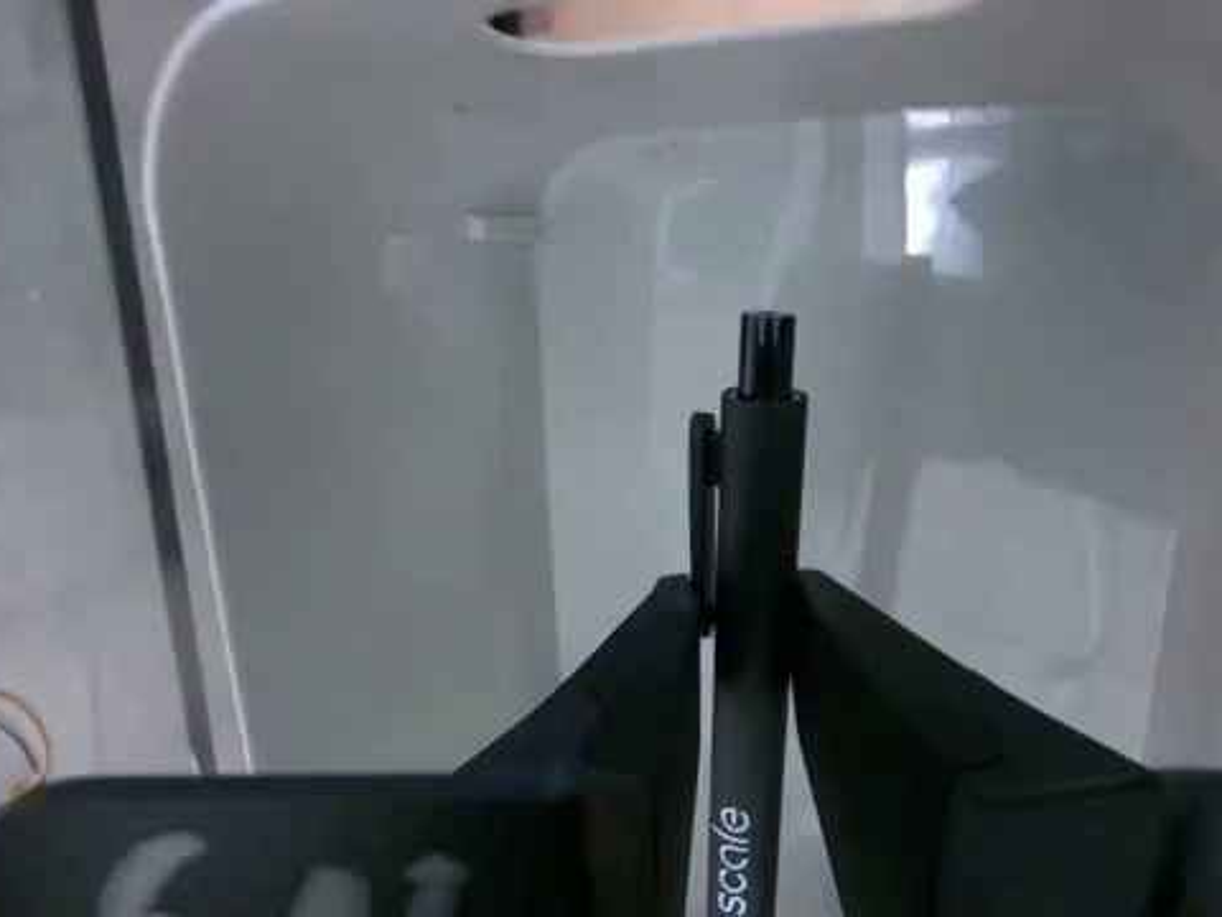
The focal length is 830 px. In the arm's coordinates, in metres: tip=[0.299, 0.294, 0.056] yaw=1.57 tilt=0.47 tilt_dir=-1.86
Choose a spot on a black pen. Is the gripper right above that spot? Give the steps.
Black pen: pixel (747, 612)
Spot straight below the gripper: (741, 611)
Gap right in the picture ≈ 0.004 m
Gap up in the picture ≈ 0.003 m
Picture right, in the arm's axes = (cos(yaw), sin(yaw)) = (cos(1.57), sin(1.57)) = (0.001, 1.000)
Picture up, in the arm's axes = (-sin(yaw), cos(yaw)) = (-1.000, 0.001)
Move = gap right × picture right + gap up × picture up = 0.004 × (0.001, 1.000) + 0.003 × (-1.000, 0.001) = (-0.003, 0.004) m
Target = tip + move = (0.299, 0.294) + (-0.003, 0.004) = (0.296, 0.298) m
Length of the move = √((-0.003)² + 0.004²) = 0.005 m
Lined up (within 0.02 m)? 0.005 < 0.02, so yes
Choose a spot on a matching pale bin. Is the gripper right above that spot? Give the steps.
Matching pale bin: pixel (355, 383)
Spot straight below the gripper: (741, 611)
Gap right in the picture ≈ -0.069 m
Gap up in the picture ≈ 0.026 m
Picture right, in the arm's axes = (cos(yaw), sin(yaw)) = (cos(1.57), sin(1.57)) = (0.001, 1.000)
Picture up, in the arm's axes = (-sin(yaw), cos(yaw)) = (-1.000, 0.001)
Move = gap right × picture right + gap up × picture up = -0.069 × (0.001, 1.000) + 0.026 × (-1.000, 0.001) = (-0.026, -0.069) m
Target = tip + move = (0.299, 0.294) + (-0.026, -0.069) = (0.273, 0.225) m
Length of the move = √((-0.026)² + (-0.069)²) = 0.074 m
Lined up (within 0.02 m)? 0.074 ≥ 0.02, so no
